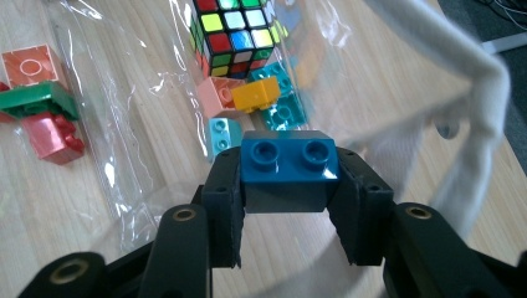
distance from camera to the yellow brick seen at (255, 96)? ~22.6 cm.
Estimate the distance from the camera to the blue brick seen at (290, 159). ~8.4 cm.
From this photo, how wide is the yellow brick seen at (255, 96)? ~2.3 cm.
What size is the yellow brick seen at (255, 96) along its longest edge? ~4.0 cm.
